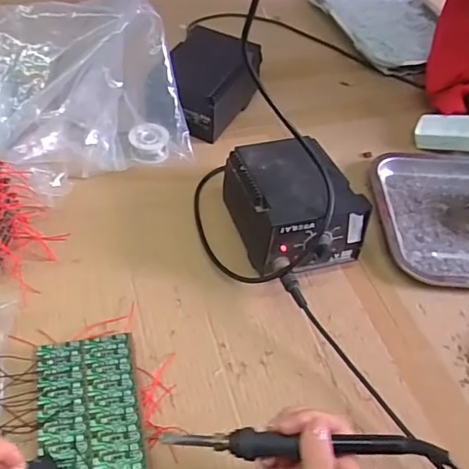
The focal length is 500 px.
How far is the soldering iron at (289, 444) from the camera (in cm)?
35.7
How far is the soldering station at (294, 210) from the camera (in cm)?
56.4
